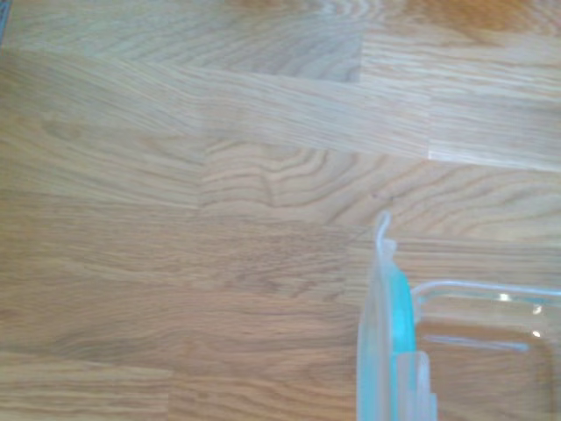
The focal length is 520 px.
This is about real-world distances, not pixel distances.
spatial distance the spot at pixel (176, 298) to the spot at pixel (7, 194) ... 13cm.
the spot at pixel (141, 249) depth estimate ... 34cm.
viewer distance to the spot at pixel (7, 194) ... 35cm.
